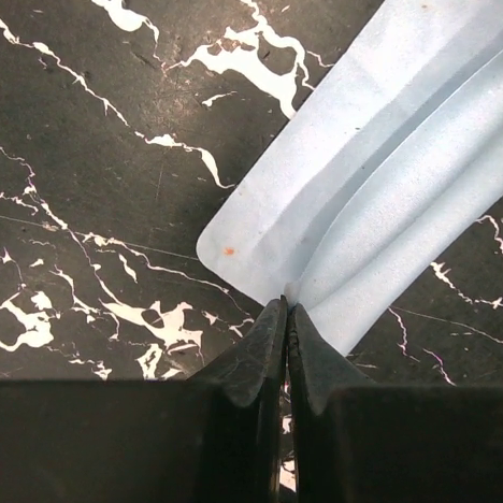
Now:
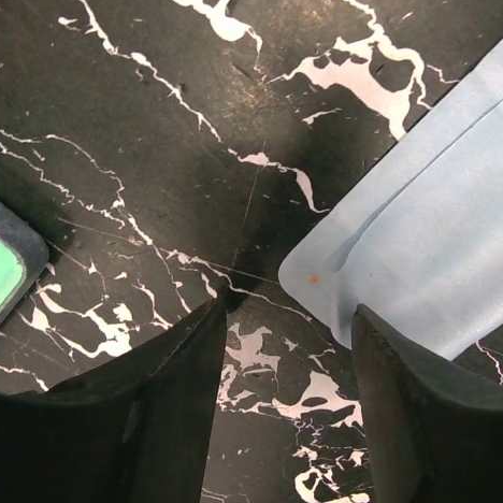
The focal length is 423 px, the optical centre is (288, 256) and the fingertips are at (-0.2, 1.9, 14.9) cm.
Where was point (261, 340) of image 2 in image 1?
[183, 315]
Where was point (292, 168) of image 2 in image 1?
[197, 147]
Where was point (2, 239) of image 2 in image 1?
out of view
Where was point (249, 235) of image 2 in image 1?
[162, 214]
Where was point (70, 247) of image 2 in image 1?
out of view
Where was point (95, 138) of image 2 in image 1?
[1, 125]
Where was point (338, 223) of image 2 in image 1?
[246, 195]
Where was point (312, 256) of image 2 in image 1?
[226, 229]
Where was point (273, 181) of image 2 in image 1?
[180, 160]
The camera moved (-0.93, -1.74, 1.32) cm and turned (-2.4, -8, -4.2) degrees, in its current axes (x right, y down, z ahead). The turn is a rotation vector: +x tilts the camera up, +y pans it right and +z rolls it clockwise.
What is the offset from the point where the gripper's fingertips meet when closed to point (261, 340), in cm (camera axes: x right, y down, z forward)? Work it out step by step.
Match in image 1: (183, 315)
Lens distortion: small
With the camera's turn undone = (183, 315) rotated by (2.4, 8, 4.2) degrees = (241, 290)
Parallax in y = 290 - 340 = -50 px
Pixels from centre = 290 - 256 = 34 px
Depth = (focal length × move down - pixels from centre × move ahead) / parallax = (423 × (-1.74) - 34 × 1.32) / (-50) = (-736.02 - 44.88) / (-50) = -780.9 / (-50) = 15.6 cm
Right of the camera = (x - centre x) × depth / focal length = (261 - 288) × 15.6 / 423 = -1.0 cm
Down from the camera = (y - centre y) × depth / focal length = (340 - 256) × 15.6 / 423 = 3.1 cm
From the fingertips = (right, down, depth) - fingertips = (-1.0, 3.1, 15.6) - (-0.2, 1.9, 14.9) = (-0.8, 1.2, 0.7) cm
If I closed now, would that point be between the fingertips? maybe
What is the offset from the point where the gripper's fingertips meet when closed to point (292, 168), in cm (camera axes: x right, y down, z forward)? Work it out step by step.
Match in image 1: (197, 147)
Lens distortion: small
With the camera's turn undone = (197, 147) rotated by (2.4, 8, 4.2) degrees = (265, 126)
Parallax in y = 126 - 168 = -42 px
Pixels from centre = 126 - 256 = -130 px
Depth = (focal length × move down - pixels from centre × move ahead) / parallax = (423 × (-1.74) - (-130) × 1.32) / (-42) = (-736.02 - (-171.6)) / (-42) = -564.42 / (-42) = 13.4 cm
Right of the camera = (x - centre x) × depth / focal length = (292 - 288) × 13.4 / 423 = 0.1 cm
Down from the camera = (y - centre y) × depth / focal length = (168 - 256) × 13.4 / 423 = -2.8 cm
From the fingertips = (right, down, depth) - fingertips = (0.1, -2.8, 13.4) - (-0.2, 1.9, 14.9) = (0.3, -4.7, -1.5) cm
If I closed now, would that point be between the fingertips? no
